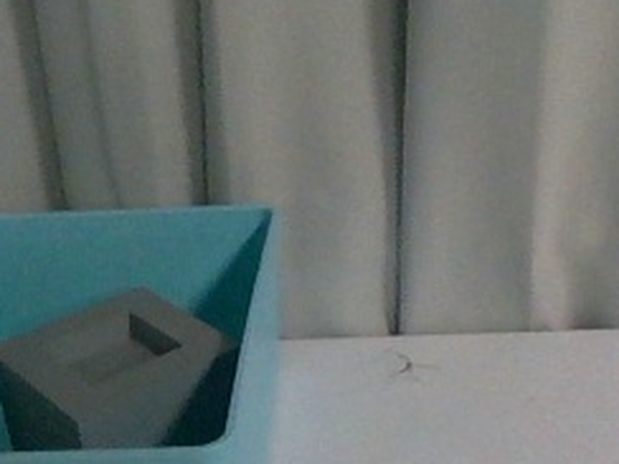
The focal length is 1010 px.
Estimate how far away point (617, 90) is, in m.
0.56
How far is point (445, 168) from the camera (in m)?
0.58
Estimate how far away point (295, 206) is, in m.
0.60
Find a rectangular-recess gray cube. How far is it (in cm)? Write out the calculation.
Location: (110, 376)
Endpoints: (6, 423), (225, 335)
Size in the image = √((225 − 6)² + (423 − 335)²) = 236 px
True size ≈ 12.0 cm
Distance from the camera = focal length × true size ÷ size in the image = 1010 × 12.0 ÷ 236 = 51.4 cm
